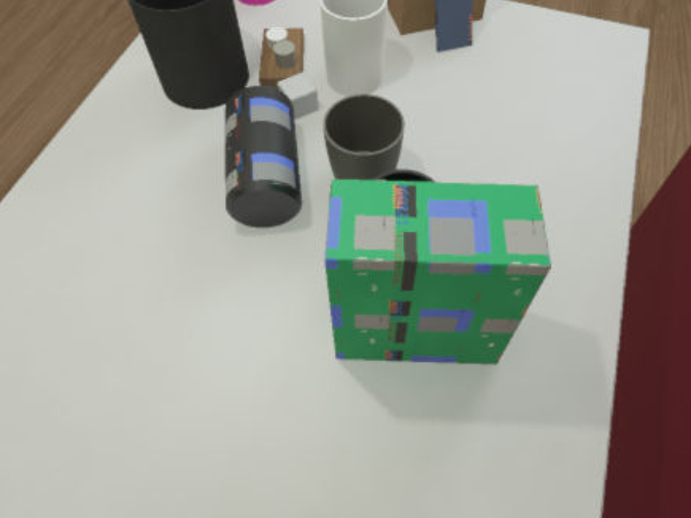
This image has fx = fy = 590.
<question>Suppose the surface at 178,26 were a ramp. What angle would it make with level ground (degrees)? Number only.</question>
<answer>90</answer>
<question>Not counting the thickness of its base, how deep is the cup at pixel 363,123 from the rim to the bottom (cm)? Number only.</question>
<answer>7</answer>
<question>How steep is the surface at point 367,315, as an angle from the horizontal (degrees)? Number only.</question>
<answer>90</answer>
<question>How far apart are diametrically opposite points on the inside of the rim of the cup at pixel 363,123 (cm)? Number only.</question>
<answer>7</answer>
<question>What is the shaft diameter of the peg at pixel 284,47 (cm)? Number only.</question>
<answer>2</answer>
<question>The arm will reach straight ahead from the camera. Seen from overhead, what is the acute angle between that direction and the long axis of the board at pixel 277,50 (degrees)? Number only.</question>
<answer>2</answer>
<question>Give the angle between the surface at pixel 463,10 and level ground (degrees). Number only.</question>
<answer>70</answer>
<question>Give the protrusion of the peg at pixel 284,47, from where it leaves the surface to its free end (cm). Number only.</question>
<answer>2</answer>
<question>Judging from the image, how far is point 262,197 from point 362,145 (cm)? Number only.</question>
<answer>13</answer>
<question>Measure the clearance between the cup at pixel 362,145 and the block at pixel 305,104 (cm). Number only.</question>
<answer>7</answer>
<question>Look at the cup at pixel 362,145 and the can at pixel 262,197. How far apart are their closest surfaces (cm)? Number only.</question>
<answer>3</answer>
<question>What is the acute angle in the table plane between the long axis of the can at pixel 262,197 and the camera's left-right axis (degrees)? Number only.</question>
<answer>83</answer>
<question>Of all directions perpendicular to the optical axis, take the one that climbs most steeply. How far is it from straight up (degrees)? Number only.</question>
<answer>61</answer>
